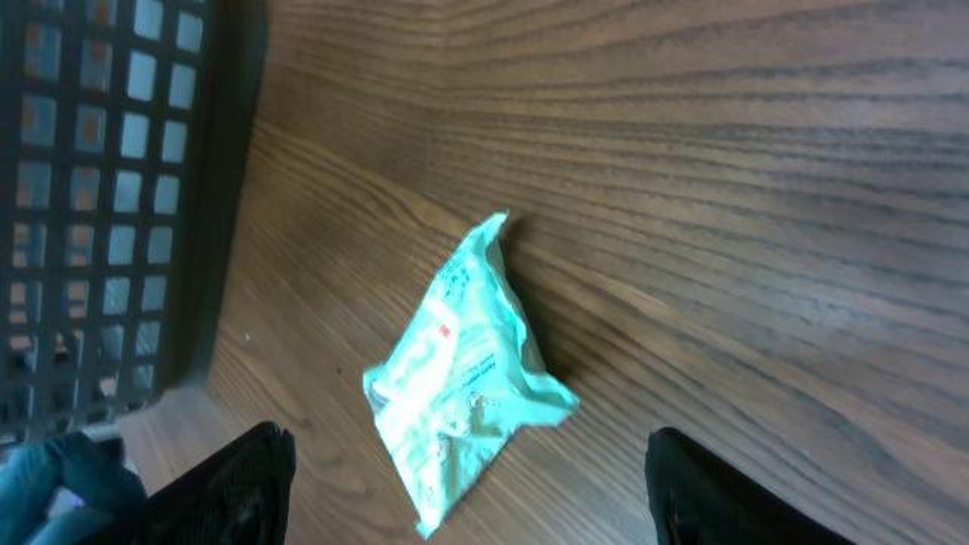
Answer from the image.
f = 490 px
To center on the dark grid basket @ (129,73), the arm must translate left.
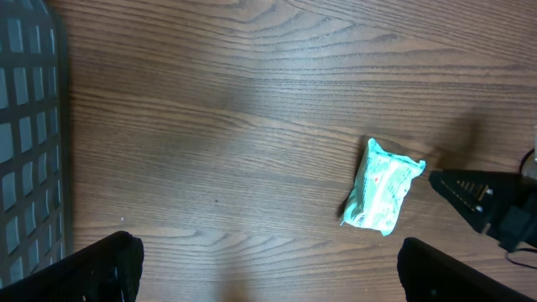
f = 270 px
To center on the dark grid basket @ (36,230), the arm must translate left.
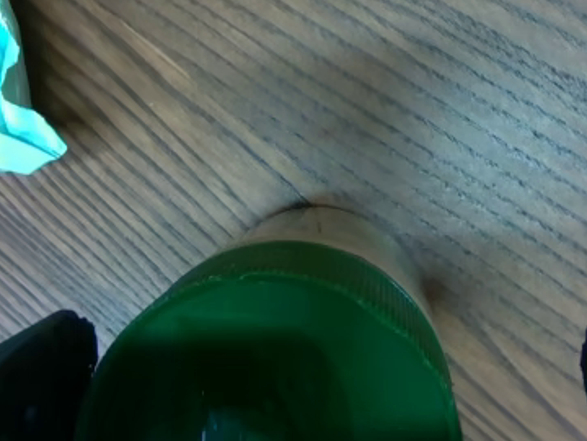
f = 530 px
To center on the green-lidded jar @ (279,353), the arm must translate left.
